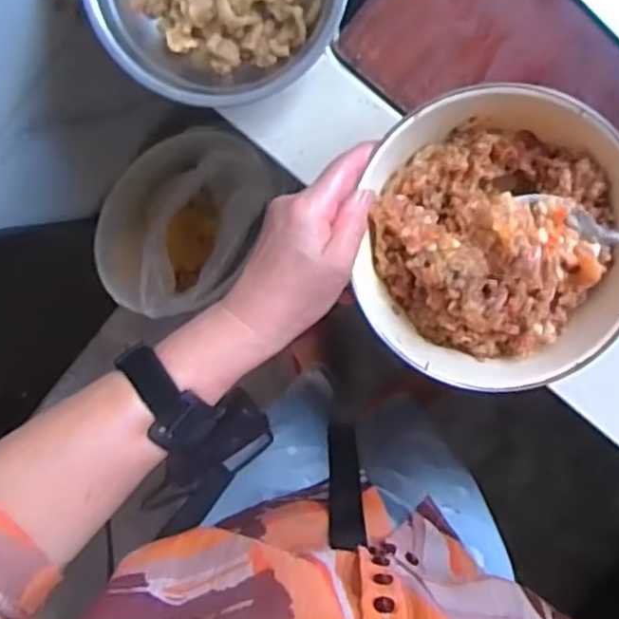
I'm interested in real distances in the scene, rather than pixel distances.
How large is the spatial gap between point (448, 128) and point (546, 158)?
0.242 ft

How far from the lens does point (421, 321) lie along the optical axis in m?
0.493

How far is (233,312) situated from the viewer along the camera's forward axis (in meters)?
0.427

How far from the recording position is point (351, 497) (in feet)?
1.632

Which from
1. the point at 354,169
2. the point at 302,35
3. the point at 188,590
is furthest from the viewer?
the point at 302,35

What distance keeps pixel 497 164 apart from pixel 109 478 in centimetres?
32.8

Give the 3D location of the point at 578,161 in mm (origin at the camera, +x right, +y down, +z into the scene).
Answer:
(185, -101, 448)

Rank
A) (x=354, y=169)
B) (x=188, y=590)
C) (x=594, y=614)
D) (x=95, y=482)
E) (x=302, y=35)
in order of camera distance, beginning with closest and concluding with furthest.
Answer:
(x=188, y=590) → (x=95, y=482) → (x=354, y=169) → (x=302, y=35) → (x=594, y=614)

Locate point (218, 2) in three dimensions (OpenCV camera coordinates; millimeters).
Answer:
(-66, -225, 494)

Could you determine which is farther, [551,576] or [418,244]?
[551,576]

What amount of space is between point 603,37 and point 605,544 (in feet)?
3.650

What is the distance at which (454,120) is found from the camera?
473mm

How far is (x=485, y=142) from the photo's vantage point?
47.5 cm

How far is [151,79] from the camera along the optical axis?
479 millimetres

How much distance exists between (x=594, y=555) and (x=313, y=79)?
1174 millimetres

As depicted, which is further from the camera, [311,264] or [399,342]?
[399,342]

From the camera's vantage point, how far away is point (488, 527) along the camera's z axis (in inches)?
26.36

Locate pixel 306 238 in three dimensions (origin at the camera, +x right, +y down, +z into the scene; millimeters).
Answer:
(-1, -44, 417)

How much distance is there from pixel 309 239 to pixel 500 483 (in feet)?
3.751

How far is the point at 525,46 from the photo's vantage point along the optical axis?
0.511m

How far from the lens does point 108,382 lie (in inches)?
16.31

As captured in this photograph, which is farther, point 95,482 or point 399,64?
point 399,64

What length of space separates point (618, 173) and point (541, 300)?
0.101m
